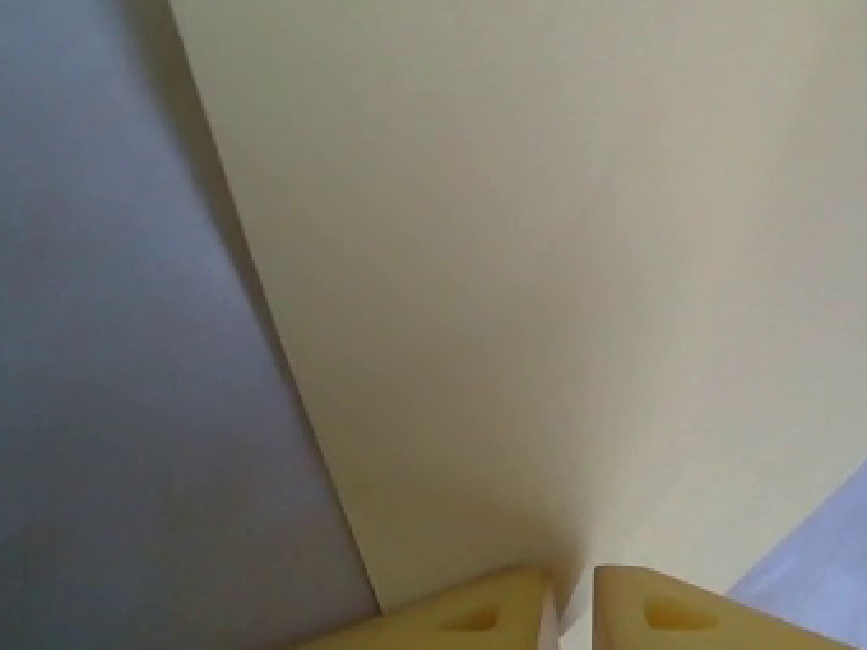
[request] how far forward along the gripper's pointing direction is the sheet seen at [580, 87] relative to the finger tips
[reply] 0.010 meters.
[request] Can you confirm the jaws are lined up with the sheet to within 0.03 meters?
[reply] No.
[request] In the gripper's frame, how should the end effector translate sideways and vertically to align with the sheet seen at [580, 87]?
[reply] 0.001 meters right, 0.048 meters up.
